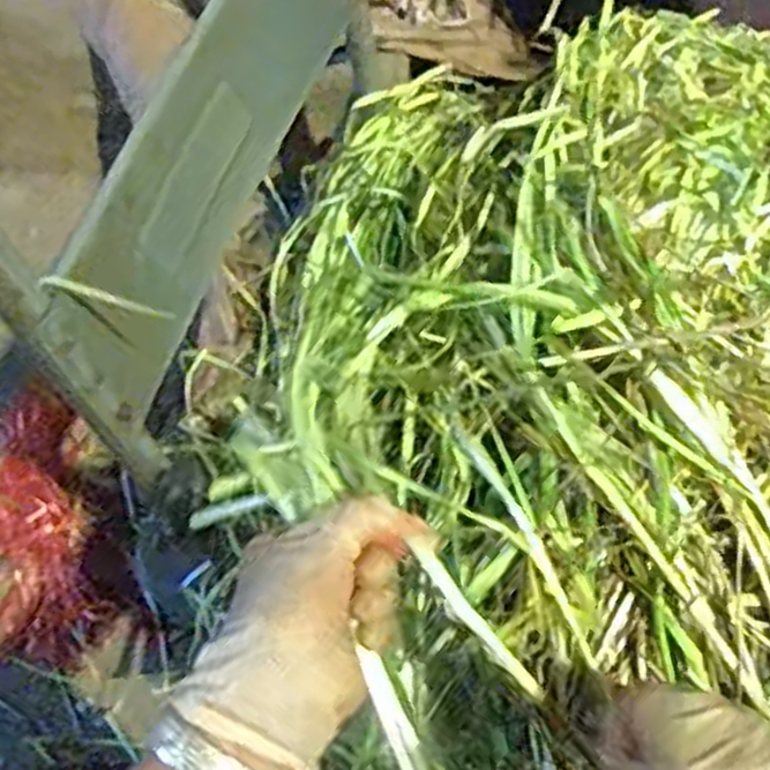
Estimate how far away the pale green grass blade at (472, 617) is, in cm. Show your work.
Opposite edges: (413, 541), (535, 703)
Physical size ≈ 10.3 cm
Size in pixels = sqrt((535 - 413)^2 + (703 - 541)^2) = 203 px
Focal length ≈ 920 px
Depth = focal length * physical size / size in pixels = 920 * 10.3 / 203 = 46.7 cm
